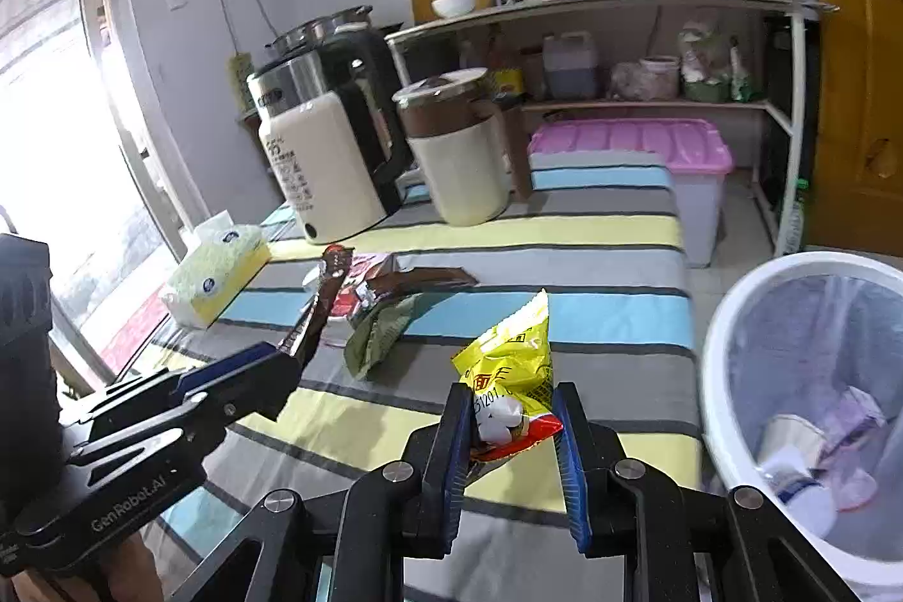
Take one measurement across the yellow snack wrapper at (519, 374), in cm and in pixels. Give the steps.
Actual span ≈ 2.9 cm
Endpoints: (461, 381), (552, 371)
Span in the image = √((552 - 461)² + (381 - 371)²) = 92 px
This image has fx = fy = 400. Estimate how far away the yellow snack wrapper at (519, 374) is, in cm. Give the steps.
Depth = focal length · actual span / span in the image = 400 · 2.9 / 92 = 12.6 cm
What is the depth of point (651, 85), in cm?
97.2
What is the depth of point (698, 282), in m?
0.972
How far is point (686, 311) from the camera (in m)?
0.236
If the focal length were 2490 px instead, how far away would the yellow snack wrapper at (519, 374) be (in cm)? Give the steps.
Depth = focal length · actual span / span in the image = 2490 · 2.9 / 92 = 78.5 cm
